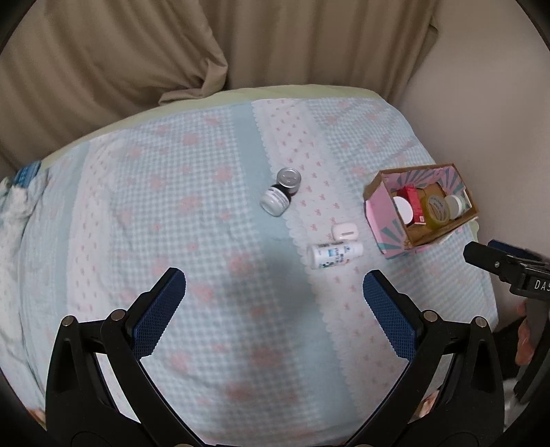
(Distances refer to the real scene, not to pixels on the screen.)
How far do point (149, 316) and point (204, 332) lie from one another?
31.9cm

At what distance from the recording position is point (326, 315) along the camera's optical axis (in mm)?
355

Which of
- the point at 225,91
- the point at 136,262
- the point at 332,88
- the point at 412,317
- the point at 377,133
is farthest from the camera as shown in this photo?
the point at 332,88

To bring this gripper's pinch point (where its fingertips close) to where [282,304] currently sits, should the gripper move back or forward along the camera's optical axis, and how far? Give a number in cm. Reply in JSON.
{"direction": "forward", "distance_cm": 23.1}

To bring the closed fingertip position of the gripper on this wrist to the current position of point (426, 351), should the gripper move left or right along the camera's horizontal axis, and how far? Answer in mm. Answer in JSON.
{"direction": "right", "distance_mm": 50}

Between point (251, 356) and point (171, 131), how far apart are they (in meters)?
0.600

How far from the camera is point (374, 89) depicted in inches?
32.09

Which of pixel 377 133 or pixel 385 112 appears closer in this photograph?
pixel 377 133

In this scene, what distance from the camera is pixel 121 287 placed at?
0.335m

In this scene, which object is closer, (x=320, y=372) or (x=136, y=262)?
(x=320, y=372)

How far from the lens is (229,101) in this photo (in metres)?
0.616

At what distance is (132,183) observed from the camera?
17.73 inches

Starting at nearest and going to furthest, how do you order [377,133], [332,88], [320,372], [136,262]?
1. [320,372]
2. [136,262]
3. [377,133]
4. [332,88]

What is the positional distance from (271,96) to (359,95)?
1.189ft

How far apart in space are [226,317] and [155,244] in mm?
209

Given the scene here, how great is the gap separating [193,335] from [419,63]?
3.977 ft

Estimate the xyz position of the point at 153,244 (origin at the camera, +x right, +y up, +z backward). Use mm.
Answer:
(-256, -71, -388)

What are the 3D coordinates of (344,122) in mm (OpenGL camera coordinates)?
(220, 281, -603)

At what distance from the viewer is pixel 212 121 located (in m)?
0.561

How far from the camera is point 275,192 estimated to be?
1.365 ft

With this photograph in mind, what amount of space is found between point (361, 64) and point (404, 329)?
103.3 cm

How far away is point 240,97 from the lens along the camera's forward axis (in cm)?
63.2

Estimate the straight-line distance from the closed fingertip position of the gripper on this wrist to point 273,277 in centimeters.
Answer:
27.0

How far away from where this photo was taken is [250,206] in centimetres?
45.0

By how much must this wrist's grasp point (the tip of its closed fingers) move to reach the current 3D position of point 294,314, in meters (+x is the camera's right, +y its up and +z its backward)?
(0.036, -0.155, -0.223)

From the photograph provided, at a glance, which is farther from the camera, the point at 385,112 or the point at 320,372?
the point at 385,112

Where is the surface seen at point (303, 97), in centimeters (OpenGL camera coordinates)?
(9.5, 38.6, -64.3)
